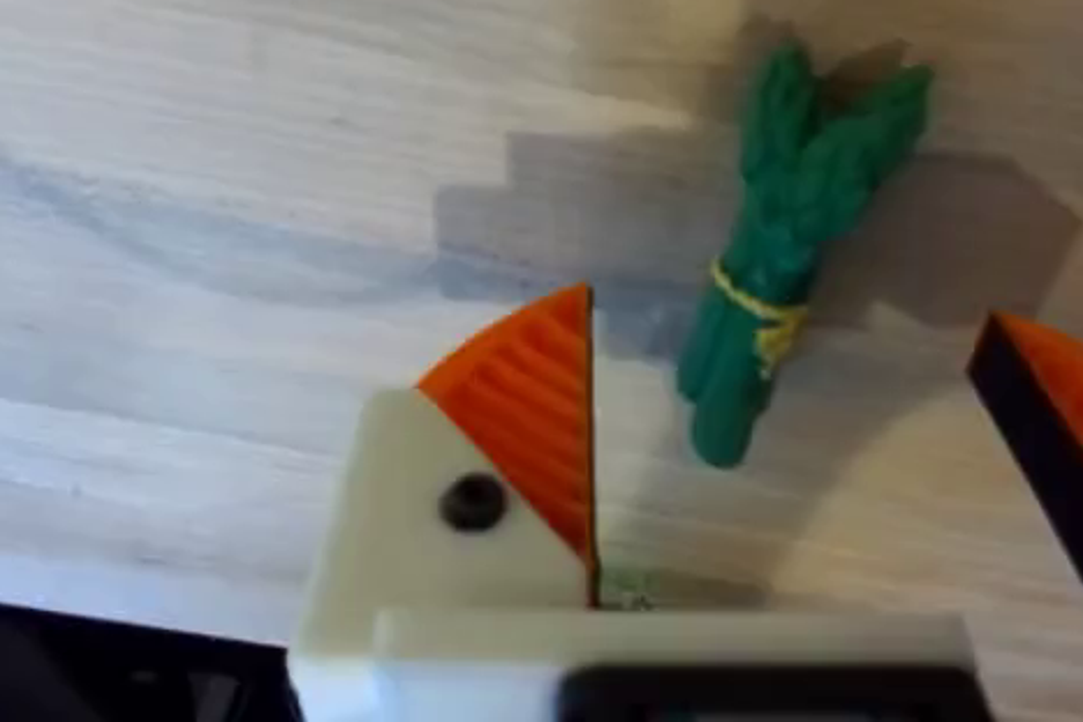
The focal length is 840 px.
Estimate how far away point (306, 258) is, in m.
0.214
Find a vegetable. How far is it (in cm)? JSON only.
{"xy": [792, 246], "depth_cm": 17.2}
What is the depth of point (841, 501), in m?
0.258
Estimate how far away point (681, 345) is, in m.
0.223
